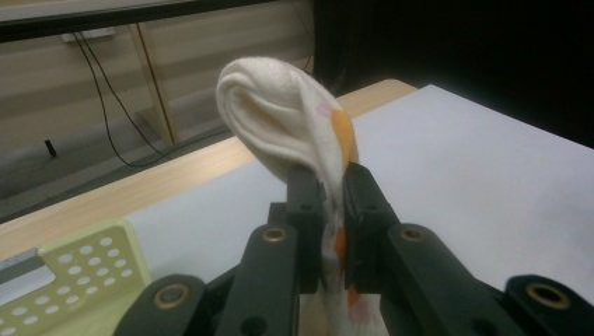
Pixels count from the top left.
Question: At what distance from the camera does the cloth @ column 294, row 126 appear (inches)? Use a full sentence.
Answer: The cloth @ column 294, row 126 appears at a camera distance of 4in.

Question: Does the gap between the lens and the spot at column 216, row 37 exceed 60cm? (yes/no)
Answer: Yes.

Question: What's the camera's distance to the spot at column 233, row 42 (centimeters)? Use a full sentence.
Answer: In camera coordinates, the spot at column 233, row 42 has a depth of 147cm.

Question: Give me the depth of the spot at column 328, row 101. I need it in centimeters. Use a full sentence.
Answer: The depth of the spot at column 328, row 101 is 11cm.

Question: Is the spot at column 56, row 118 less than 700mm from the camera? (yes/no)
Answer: No.

